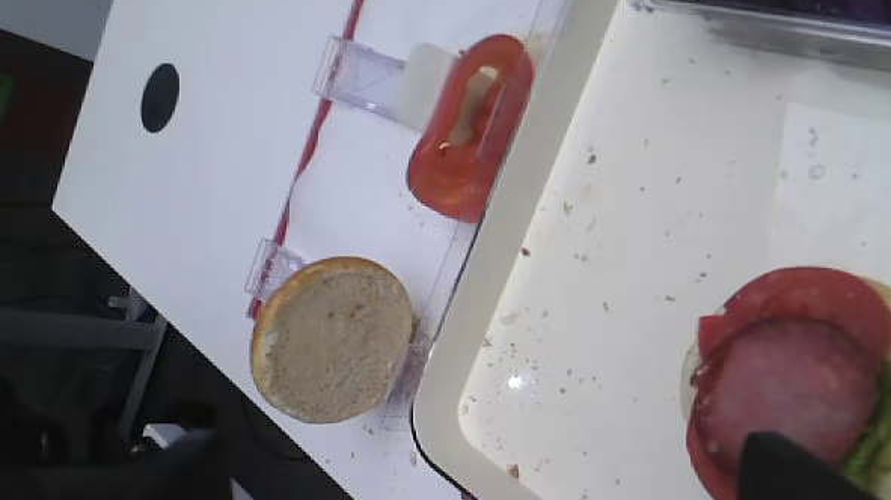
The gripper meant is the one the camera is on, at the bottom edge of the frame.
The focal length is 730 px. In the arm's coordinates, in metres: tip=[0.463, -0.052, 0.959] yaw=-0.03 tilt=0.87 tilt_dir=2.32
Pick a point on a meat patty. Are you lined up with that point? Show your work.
Meat patty: pixel (795, 378)
Spot straight below the gripper: (821, 460)
Gap right in the image ≈ 0.005 m, ignoring height (the point only appears left of the landing spot because of the viewpoint)
Gap up in the image ≈ 0.026 m
Image right, in the arm's axes = (cos(yaw), sin(yaw)) = (cos(-0.03), sin(-0.03)) = (1.000, -0.030)
Image up, in the arm's axes = (-sin(yaw), cos(yaw)) = (0.030, 1.000)
Move = gap right * image right + gap up * image up = 0.005 * (1.000, -0.030) + 0.026 * (0.030, 1.000) = (0.006, 0.026) m
Goal = tip + move = (0.463, -0.052) + (0.006, 0.026) = (0.469, -0.026) m
Distance to move = sqrt(0.006^2 + 0.026^2) = 0.027 m
Lined up (within 0.02 m)? 0.027 >= 0.02, so no
